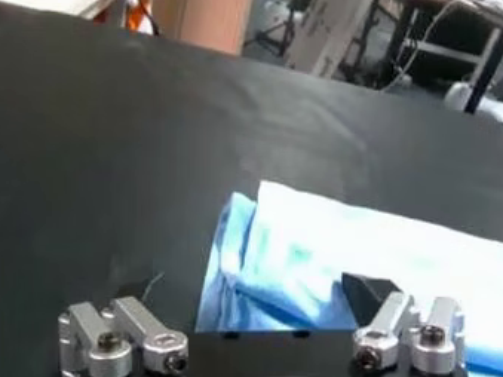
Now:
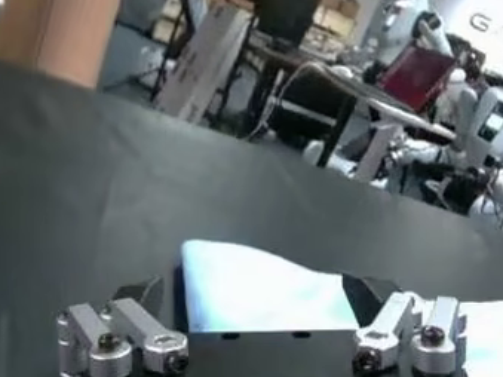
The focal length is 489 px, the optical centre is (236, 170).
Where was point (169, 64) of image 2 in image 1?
[297, 17]
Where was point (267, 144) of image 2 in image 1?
[404, 90]
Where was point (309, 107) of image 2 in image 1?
[449, 46]
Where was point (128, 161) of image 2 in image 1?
[344, 140]
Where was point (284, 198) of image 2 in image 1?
[496, 165]
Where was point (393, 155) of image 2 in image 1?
out of view
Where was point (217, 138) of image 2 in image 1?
[410, 105]
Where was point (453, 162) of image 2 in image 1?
out of view
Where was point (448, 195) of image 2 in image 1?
out of view
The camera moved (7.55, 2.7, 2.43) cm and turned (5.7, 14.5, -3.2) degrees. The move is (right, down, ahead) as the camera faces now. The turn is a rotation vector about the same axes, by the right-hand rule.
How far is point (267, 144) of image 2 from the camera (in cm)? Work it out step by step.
Match in image 1: (404, 90)
Lens distortion: small
With the camera's turn undone = (404, 90) rotated by (-5.7, -14.5, 3.2) degrees = (276, 148)
Disparity in x = 276 - 267 = 9 px, too small to triangulate
Depth by eye ≈ 386.9 cm
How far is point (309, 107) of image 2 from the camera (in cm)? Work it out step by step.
Match in image 1: (449, 46)
Lens distortion: small
With the camera's turn undone = (449, 46) rotated by (-5.7, -14.5, 3.2) degrees = (316, 112)
Disparity in x = 316 - 309 = 7 px, too small to triangulate
Depth by eye ≈ 419.0 cm
